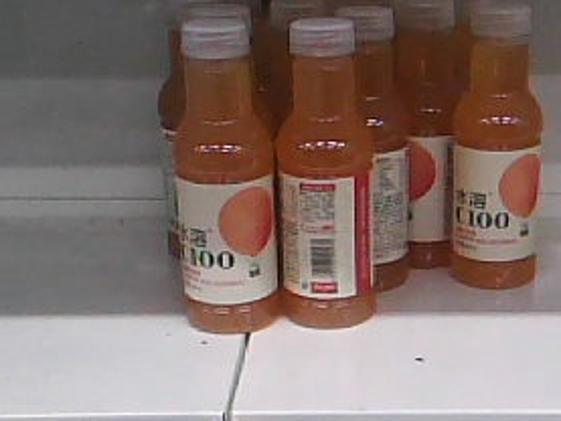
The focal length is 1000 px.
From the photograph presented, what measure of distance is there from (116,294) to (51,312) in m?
0.048

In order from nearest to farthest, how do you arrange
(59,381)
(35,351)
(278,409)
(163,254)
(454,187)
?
(278,409) < (59,381) < (35,351) < (454,187) < (163,254)

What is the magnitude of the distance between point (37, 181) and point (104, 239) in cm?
9.7

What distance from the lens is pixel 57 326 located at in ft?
2.250

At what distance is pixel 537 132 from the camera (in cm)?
69.2

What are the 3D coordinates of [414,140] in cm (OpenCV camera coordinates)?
(9.6, -5.0, 71.9)

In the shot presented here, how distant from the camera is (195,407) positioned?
1.895 feet

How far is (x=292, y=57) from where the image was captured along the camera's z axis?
2.067 ft

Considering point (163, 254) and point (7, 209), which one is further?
point (7, 209)

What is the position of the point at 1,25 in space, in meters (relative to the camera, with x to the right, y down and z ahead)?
(-0.225, -0.149, 0.860)

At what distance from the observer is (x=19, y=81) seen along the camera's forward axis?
87.2 centimetres

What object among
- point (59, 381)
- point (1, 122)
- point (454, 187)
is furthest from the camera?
point (1, 122)

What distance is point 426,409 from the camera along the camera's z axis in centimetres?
56.2

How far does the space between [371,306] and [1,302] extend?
0.860 ft

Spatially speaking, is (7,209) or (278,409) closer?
(278,409)

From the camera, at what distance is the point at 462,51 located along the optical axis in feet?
2.352

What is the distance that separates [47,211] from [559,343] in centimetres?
47.1

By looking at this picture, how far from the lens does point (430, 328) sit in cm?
65.8

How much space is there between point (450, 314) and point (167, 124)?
25.3 cm

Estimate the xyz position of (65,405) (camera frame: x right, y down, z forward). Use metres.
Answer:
(-0.123, 0.113, 0.586)

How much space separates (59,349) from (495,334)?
0.281 meters

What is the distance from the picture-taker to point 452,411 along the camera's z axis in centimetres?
55.8

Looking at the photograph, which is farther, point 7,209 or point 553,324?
point 7,209
